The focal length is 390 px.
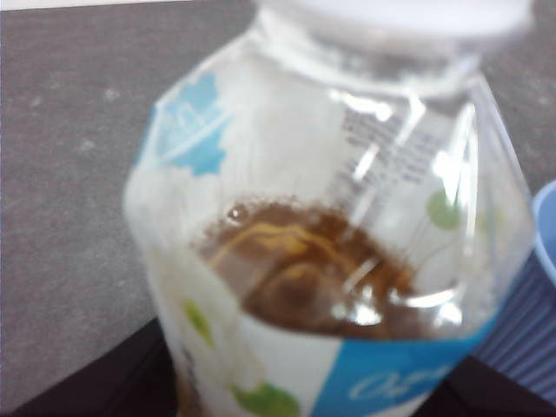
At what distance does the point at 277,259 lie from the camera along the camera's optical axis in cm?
22.2

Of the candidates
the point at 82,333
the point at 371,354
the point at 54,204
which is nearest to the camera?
the point at 371,354

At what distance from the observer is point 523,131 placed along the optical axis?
14.01 inches

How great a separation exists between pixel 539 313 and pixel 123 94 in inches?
14.19

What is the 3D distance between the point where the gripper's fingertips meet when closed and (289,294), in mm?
81

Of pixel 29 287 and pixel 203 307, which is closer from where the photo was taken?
pixel 203 307

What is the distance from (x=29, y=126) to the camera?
0.33 m

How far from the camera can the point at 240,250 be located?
0.24m

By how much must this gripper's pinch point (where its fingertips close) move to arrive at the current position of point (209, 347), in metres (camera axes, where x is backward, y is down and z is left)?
(0.013, 0.009, 0.022)

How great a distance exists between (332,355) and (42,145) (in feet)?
1.01

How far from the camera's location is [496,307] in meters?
0.19

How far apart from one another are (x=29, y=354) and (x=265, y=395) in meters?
0.19

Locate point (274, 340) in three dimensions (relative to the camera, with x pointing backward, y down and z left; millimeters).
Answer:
(-88, 29, 2)

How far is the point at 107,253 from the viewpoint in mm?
251

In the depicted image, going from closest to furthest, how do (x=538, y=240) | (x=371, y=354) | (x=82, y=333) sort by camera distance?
(x=371, y=354)
(x=538, y=240)
(x=82, y=333)

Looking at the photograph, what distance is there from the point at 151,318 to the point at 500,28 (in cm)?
53.9

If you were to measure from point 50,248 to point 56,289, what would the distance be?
3.3 cm

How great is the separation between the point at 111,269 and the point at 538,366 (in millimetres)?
222

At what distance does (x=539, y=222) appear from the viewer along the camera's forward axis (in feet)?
0.48

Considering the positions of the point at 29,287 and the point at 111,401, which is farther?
the point at 29,287

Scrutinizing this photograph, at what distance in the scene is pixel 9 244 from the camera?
25.2 cm

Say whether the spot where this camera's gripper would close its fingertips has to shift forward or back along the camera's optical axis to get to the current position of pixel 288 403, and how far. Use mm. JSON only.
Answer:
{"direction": "back", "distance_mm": 43}

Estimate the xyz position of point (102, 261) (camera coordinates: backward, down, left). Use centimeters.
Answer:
(-24.7, 3.3, 11.3)

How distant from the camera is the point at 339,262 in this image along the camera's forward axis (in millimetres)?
245

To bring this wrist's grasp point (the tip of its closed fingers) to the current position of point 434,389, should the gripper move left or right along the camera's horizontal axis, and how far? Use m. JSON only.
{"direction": "right", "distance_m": 0.028}

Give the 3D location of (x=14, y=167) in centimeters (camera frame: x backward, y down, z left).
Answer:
(-29.7, -3.2, 20.3)

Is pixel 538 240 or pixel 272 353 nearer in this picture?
pixel 272 353
